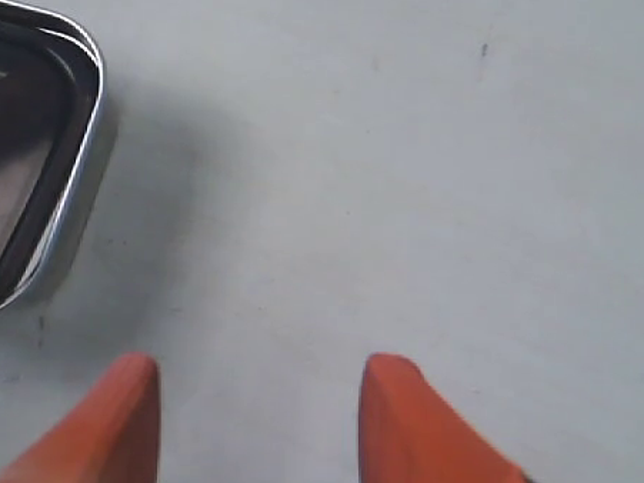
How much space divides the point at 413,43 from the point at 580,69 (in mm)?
85

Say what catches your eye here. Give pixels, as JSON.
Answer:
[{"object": "box", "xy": [76, 190]}]

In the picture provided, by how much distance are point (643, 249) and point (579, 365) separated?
0.211ft

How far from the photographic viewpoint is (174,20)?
372mm

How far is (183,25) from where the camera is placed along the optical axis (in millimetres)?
372

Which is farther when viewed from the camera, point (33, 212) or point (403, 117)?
point (403, 117)

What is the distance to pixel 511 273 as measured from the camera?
35.0 centimetres

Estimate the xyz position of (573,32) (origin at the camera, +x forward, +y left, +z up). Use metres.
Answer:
(0.373, -0.129, 0.108)

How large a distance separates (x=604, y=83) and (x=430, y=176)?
100 millimetres

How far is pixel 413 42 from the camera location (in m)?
0.372

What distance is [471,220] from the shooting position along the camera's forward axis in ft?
1.164

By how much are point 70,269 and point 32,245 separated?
0.187 ft

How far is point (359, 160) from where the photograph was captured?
360mm

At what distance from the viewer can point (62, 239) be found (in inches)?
13.48

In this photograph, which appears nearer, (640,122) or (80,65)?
(80,65)

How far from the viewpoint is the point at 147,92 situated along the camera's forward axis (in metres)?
0.365

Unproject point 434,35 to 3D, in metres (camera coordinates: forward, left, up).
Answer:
(0.372, -0.059, 0.108)

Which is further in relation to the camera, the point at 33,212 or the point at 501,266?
the point at 501,266
